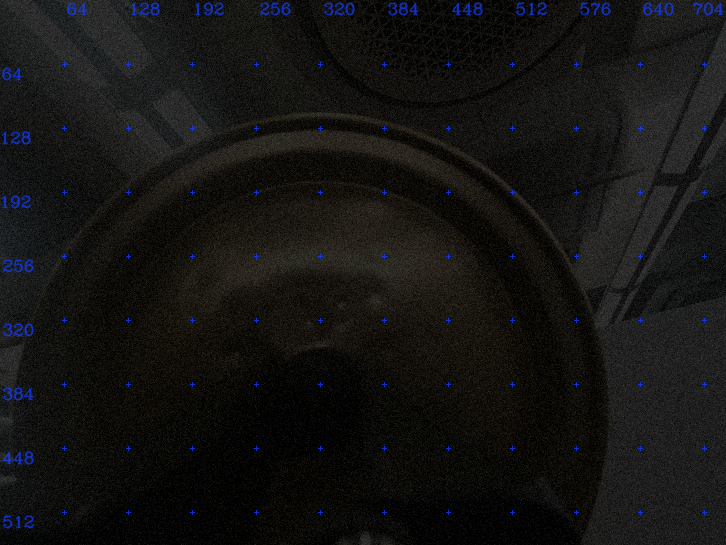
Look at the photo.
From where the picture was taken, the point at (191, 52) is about 2.05m away.
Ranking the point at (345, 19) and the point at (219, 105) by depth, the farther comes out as the point at (219, 105).
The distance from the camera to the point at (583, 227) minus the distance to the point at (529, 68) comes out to 0.91m.
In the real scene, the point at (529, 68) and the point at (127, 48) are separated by 1.10m, point to point.
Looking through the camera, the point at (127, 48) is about 1.13m away.
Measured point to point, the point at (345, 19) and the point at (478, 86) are 0.43m apart.
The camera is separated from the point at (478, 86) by 1.30m.
